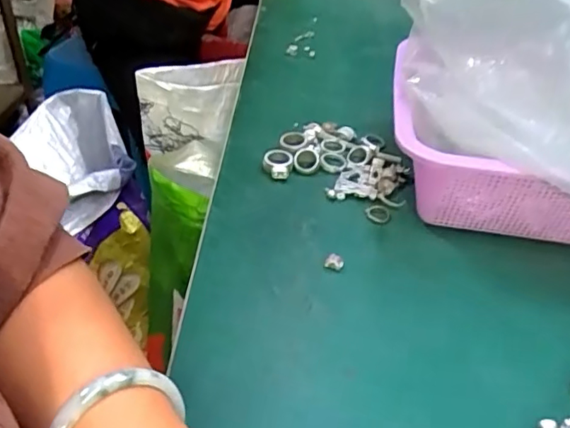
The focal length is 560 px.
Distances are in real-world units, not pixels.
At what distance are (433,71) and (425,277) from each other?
15.3cm

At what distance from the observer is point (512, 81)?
374mm

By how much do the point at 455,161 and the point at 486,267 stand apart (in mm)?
90

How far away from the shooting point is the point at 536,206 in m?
0.406

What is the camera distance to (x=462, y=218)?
42.9 centimetres

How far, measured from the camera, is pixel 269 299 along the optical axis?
0.380 metres

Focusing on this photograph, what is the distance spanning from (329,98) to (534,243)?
266 mm

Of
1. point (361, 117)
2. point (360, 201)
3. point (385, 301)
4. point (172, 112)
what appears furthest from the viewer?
point (172, 112)

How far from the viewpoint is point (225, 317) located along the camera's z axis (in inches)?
14.41

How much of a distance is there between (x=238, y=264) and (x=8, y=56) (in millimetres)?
1494

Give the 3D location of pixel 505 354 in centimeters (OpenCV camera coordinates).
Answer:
(13.8, 8.8, 35.1)

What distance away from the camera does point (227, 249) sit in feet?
1.361

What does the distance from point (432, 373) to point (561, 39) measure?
22.0cm

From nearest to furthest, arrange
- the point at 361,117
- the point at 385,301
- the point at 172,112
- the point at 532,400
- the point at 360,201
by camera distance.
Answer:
the point at 532,400 < the point at 385,301 < the point at 360,201 < the point at 361,117 < the point at 172,112

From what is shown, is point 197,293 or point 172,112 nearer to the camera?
point 197,293

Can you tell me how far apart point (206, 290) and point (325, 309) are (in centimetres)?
8.3

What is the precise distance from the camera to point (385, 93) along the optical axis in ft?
2.018

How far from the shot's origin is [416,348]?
0.347 metres

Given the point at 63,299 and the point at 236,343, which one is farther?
the point at 236,343

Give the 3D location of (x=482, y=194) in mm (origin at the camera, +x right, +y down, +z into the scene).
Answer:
(140, -13, 401)

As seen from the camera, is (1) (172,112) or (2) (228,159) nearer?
(2) (228,159)

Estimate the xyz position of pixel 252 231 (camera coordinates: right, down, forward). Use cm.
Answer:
(-2.5, 1.4, 43.1)

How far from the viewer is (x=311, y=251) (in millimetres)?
412
